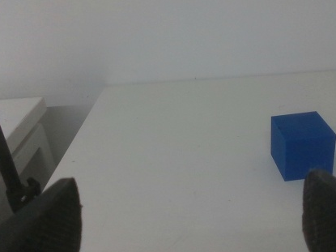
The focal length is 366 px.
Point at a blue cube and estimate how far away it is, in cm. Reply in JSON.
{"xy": [303, 147], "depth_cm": 36.6}
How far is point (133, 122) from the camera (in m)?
0.538
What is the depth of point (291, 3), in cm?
57.9
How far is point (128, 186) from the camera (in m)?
0.408
